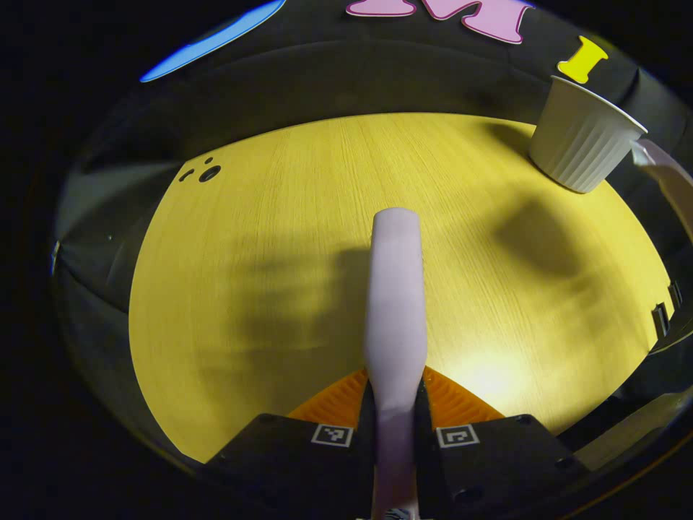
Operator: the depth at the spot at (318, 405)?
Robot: 8.8cm
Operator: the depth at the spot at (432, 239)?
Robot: 18.7cm
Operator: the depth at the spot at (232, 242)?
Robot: 21.8cm
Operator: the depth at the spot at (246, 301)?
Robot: 18.4cm
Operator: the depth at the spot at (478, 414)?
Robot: 6.7cm
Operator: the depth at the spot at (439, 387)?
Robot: 9.5cm
